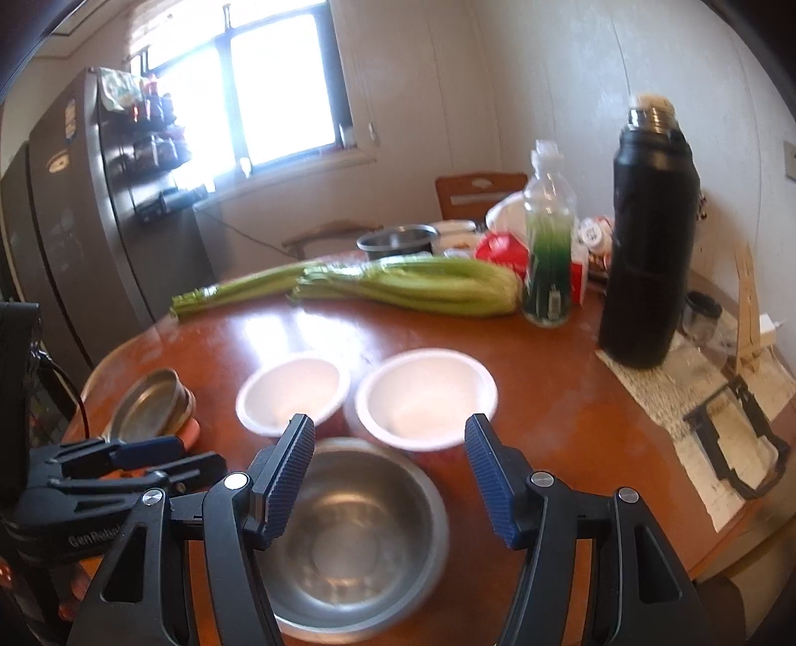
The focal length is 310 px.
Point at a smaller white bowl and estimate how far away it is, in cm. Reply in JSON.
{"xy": [426, 395], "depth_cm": 28.7}
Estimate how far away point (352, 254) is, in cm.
77.8
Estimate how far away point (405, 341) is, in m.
0.398
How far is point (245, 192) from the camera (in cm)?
122.3
